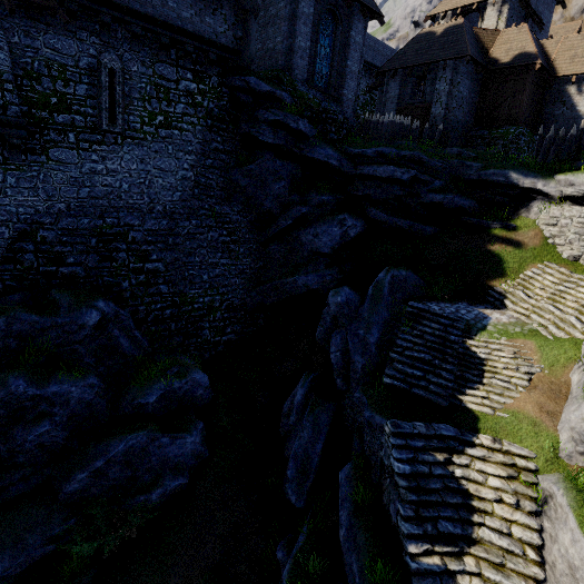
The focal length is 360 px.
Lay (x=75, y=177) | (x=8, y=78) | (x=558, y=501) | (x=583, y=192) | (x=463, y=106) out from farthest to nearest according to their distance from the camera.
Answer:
(x=463, y=106), (x=583, y=192), (x=75, y=177), (x=8, y=78), (x=558, y=501)

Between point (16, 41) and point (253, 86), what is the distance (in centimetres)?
820

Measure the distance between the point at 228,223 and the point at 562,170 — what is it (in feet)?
55.8

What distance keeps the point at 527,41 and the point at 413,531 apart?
28015mm

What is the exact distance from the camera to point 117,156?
13.6 meters

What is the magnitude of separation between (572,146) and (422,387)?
51.5ft

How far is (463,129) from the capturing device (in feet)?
76.4

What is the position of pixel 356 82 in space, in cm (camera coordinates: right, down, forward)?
(374, -1216, 1963)

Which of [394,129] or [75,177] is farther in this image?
[394,129]

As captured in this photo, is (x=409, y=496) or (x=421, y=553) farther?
(x=409, y=496)

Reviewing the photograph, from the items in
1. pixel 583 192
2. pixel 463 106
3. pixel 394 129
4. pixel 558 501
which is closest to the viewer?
pixel 558 501

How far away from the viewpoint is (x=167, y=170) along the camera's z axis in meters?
14.9

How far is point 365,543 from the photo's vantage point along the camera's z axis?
943cm

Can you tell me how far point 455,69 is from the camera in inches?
847

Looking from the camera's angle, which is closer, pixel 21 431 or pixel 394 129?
pixel 21 431

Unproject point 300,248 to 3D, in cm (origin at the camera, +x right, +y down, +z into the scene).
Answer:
(47, -226, 1785)

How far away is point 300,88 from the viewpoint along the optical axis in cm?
1712

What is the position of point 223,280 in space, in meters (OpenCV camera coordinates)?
(-3.32, -0.62, 17.42)

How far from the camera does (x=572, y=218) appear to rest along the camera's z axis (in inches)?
633

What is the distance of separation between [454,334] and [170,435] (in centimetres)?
1085

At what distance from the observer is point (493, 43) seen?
22.9 metres

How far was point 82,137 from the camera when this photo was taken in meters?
12.7

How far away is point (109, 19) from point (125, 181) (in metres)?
5.49
